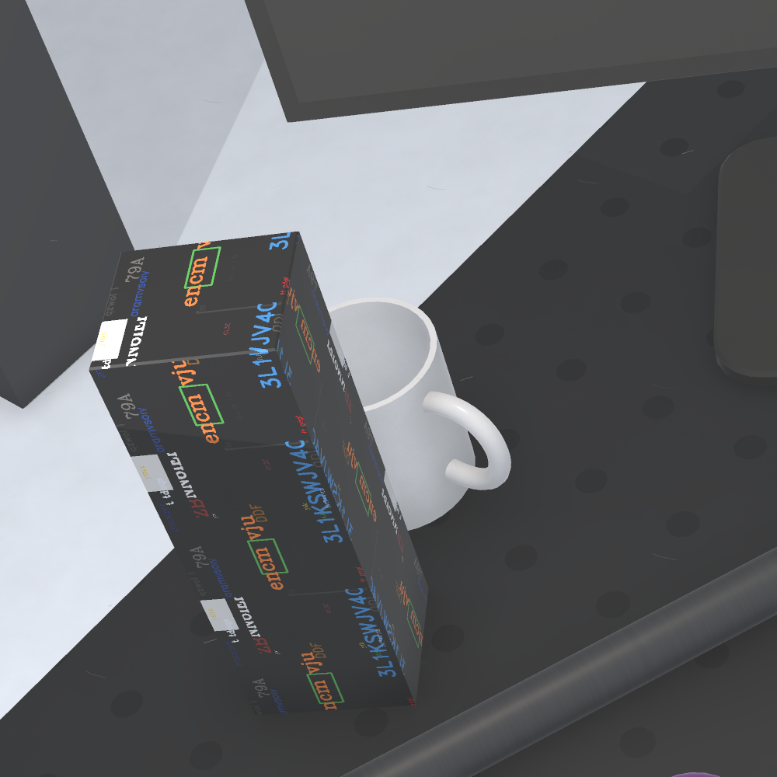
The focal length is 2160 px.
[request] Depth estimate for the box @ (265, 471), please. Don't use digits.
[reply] eighty-two centimetres
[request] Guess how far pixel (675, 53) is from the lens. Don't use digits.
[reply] ninety-six centimetres
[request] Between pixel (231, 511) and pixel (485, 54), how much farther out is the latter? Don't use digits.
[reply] fourteen centimetres
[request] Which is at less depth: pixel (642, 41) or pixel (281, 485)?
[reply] pixel (281, 485)
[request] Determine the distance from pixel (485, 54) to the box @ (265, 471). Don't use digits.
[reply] twenty-six centimetres
